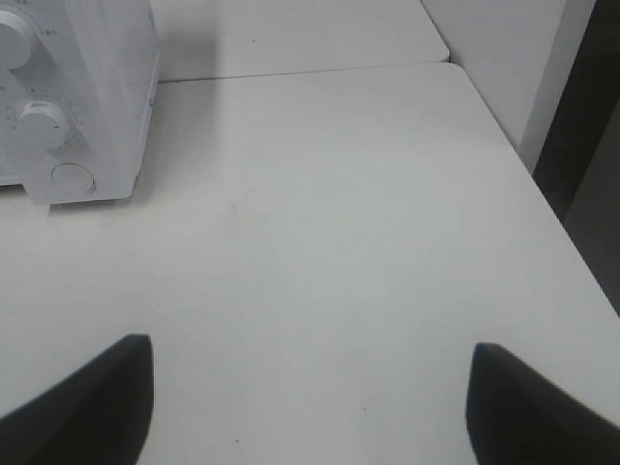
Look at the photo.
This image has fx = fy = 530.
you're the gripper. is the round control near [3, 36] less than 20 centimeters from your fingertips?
No

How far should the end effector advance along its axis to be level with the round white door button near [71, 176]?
Approximately 15.1 inches

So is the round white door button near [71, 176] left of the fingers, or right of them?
Left

